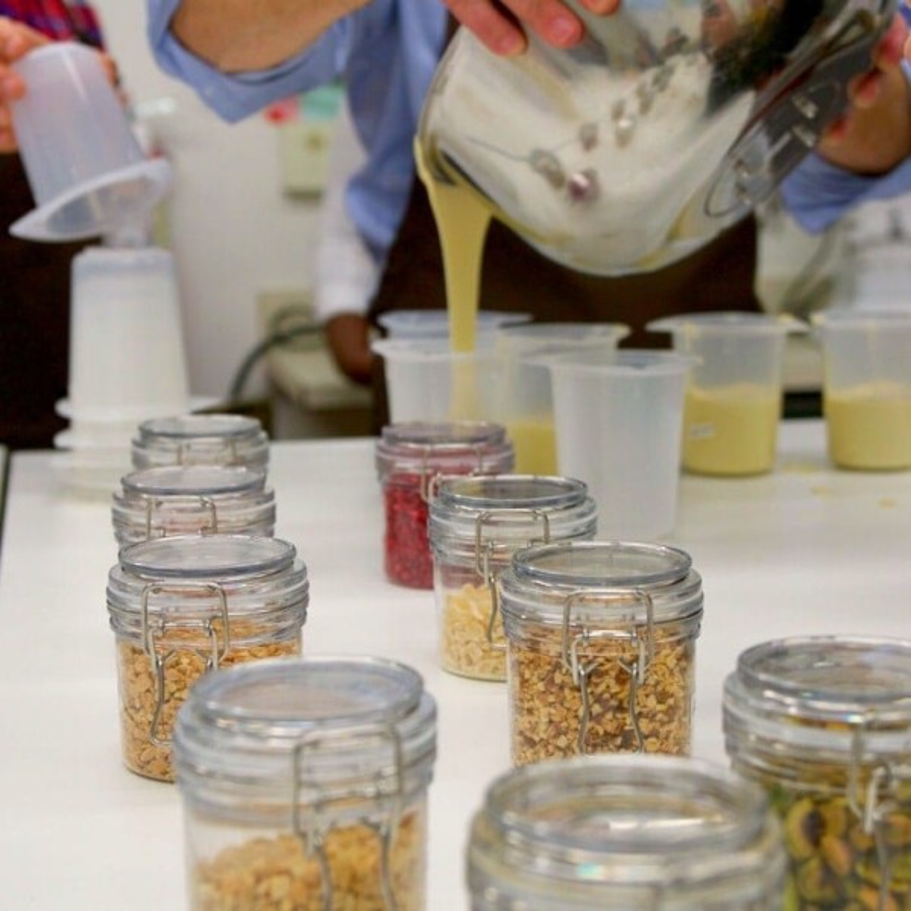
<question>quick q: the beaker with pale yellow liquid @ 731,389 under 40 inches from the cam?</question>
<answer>No</answer>
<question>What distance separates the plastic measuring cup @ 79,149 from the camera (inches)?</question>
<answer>71.9 inches</answer>
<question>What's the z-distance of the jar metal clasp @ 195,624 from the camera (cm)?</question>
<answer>119.6 centimetres</answer>
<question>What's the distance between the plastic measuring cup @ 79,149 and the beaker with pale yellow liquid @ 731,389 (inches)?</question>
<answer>20.6 inches</answer>
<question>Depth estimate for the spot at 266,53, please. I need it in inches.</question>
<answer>80.2 inches</answer>
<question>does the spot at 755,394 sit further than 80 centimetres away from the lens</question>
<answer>Yes</answer>
